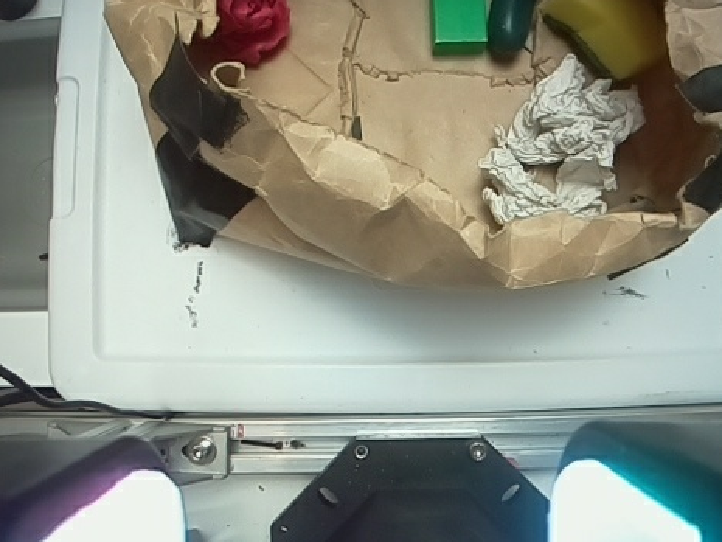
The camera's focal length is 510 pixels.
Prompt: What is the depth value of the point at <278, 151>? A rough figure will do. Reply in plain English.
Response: Seen from the camera, the point at <278, 151> lies at a depth of 19cm.

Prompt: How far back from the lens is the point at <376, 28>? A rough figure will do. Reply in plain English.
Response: The estimated depth of the point at <376, 28> from the camera is 30cm.

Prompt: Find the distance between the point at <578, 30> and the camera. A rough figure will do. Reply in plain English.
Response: The range from the camera to the point at <578, 30> is 27cm.

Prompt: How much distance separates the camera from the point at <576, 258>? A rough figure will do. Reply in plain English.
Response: Seen from the camera, the point at <576, 258> lies at a depth of 19cm.

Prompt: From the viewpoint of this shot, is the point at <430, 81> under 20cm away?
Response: no

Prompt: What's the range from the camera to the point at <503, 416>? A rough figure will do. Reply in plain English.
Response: Relative to the camera, the point at <503, 416> sits at a depth of 28cm.

